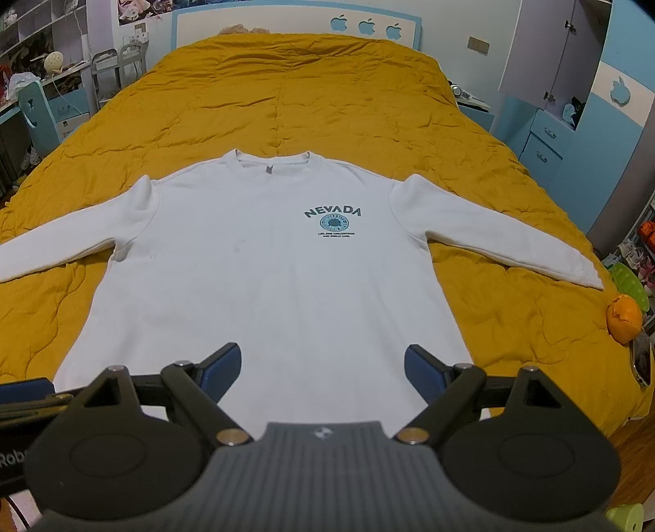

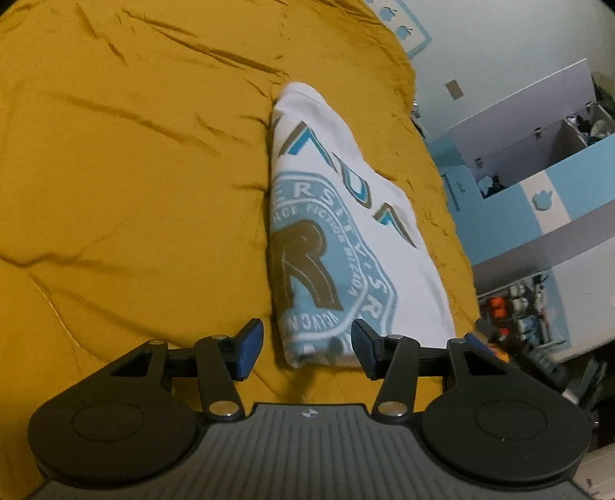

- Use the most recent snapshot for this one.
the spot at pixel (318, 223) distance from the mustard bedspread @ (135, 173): 14.4 cm
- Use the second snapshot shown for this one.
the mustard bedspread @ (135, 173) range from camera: 16.6 cm
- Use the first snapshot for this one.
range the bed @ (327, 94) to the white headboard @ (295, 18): 100.6 cm
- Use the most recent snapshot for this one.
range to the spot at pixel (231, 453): 4.8 cm
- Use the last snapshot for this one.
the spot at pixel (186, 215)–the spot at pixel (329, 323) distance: 12.3 cm
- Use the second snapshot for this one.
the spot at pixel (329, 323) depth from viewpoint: 18.6 cm
